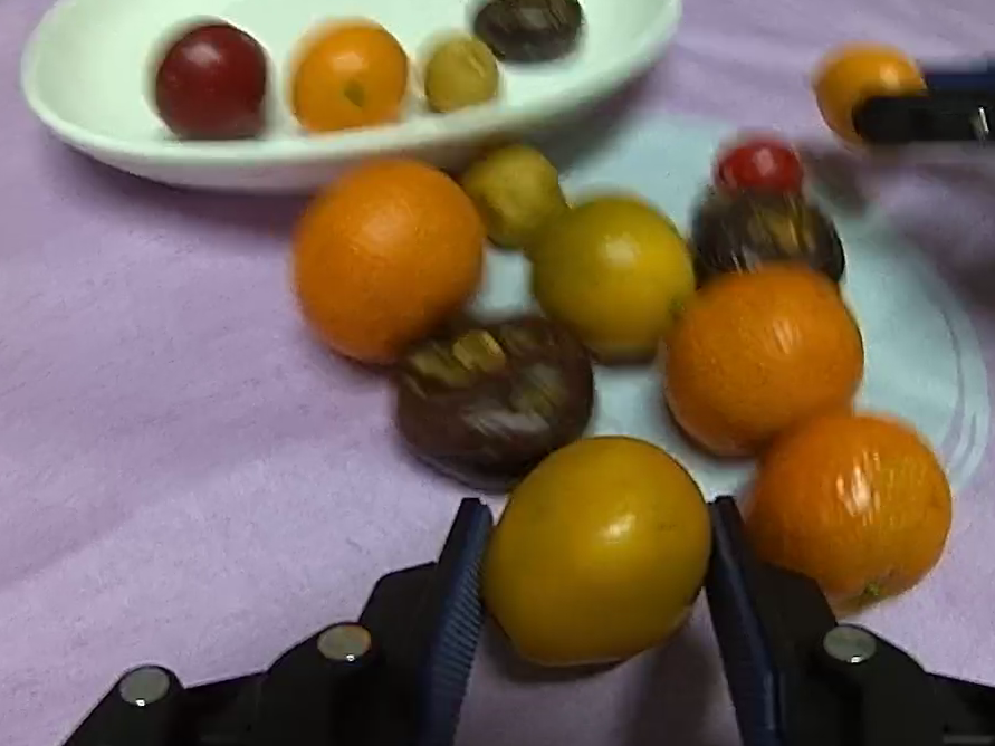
Would you mind estimating how wide the yellow-orange fruit is? Roughly 0.036 meters
What's the camera depth reading for the yellow-orange fruit? Roughly 0.099 meters
